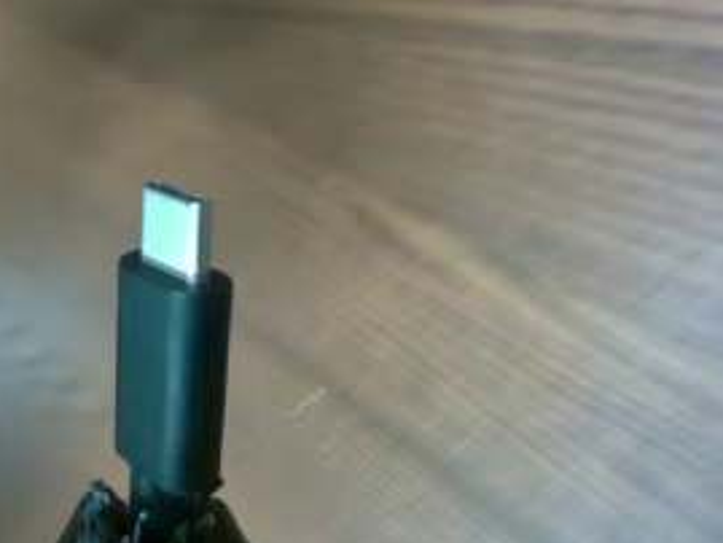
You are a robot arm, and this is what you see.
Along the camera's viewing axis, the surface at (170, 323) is 8.2 centimetres out.
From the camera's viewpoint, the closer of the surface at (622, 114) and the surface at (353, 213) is the surface at (622, 114).
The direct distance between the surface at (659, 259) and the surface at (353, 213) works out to 11.5 centimetres.
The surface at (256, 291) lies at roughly 38.4 centimetres from the camera.
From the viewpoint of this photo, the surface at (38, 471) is 46.6 centimetres away.
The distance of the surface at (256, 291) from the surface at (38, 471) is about 18.6 centimetres.
